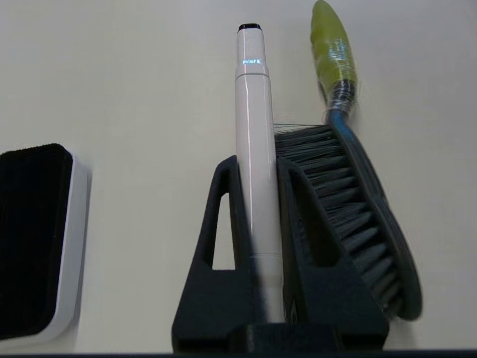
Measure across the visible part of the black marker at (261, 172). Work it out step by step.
Actual size ≈ 1.3 cm
Edges: (240, 174), (276, 172)
Size in pixels = sqrt((276 - 240)^2 + (174 - 172)^2) = 36 px
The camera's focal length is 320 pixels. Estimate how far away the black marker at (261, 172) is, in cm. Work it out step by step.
Depth = focal length * actual size / size in pixels = 320 * 1.3 / 36 = 11.6 cm
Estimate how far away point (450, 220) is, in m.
0.20
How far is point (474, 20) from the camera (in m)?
0.27
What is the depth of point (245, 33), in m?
0.15
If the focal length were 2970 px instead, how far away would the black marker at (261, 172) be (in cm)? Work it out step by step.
Depth = focal length * actual size / size in pixels = 2970 * 1.3 / 36 = 107.2 cm
